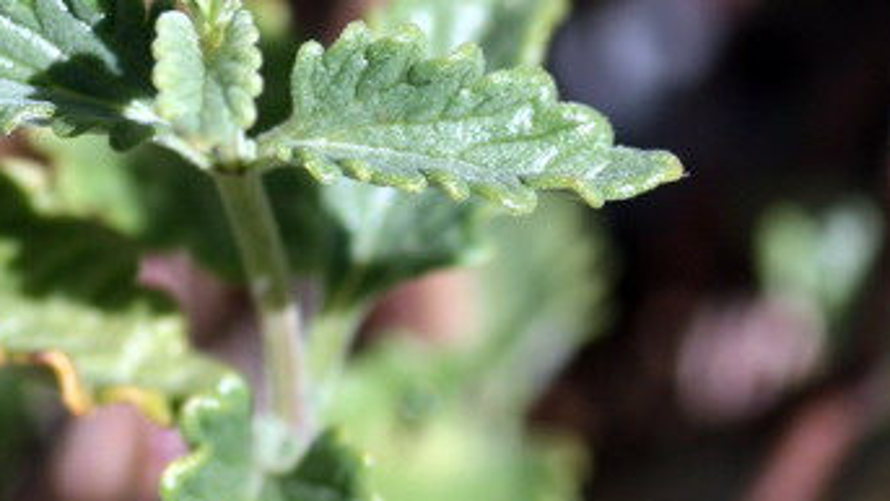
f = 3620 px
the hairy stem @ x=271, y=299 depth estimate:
200 mm.
